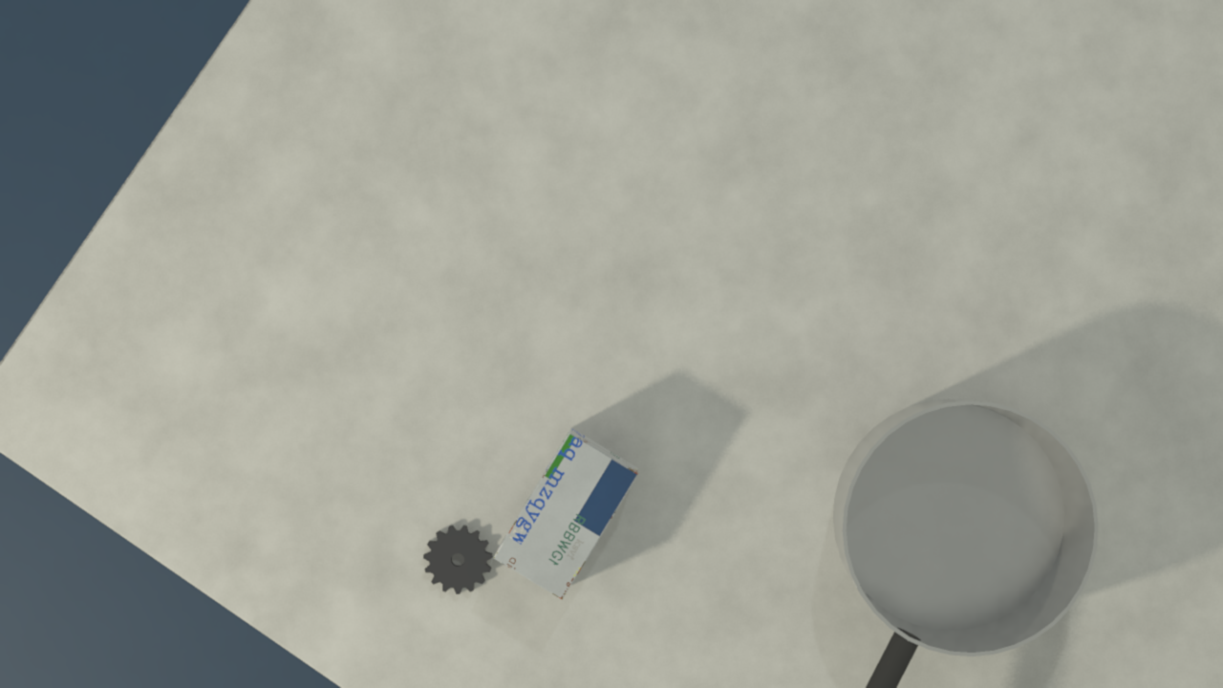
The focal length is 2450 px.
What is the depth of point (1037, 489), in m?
2.022
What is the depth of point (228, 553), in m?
2.027
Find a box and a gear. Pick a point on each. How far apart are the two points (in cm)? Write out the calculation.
Box: pixel (567, 513), depth ≈ 194.7 cm
Gear: pixel (454, 571), depth ≈ 201.7 cm
Gap in the image plane ≈ 10.8 cm
Depth gap = 201.7 - 194.7 = 7.0 cm
Straight-line distance = sqrt(gap in the image plane^2 + depth gap^2) = sqrt(10.8^2 + 7.0^2) = 12.9 cm
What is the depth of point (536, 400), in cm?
202.5
